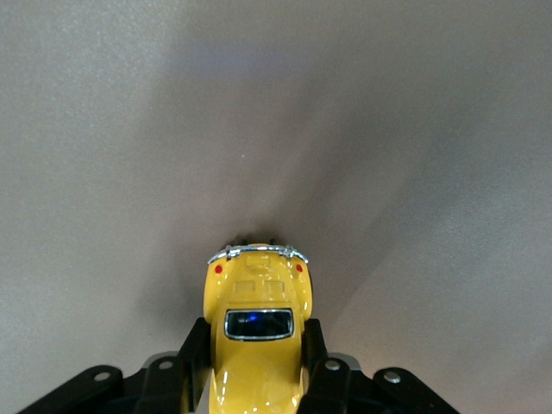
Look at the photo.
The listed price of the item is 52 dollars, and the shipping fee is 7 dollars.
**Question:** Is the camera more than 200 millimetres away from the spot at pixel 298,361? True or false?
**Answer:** false

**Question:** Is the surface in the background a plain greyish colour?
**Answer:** Yes, the background surface is plain and greyish.

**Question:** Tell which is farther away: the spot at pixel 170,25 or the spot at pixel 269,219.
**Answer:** the spot at pixel 269,219

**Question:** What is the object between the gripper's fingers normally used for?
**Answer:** It is a toy car, normally used for play or display.

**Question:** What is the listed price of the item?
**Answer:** 52 dollars

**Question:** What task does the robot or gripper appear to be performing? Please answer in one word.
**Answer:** Grasping

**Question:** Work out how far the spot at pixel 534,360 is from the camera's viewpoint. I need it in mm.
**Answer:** 209 millimetres

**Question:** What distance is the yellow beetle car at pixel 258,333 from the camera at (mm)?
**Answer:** 125 millimetres

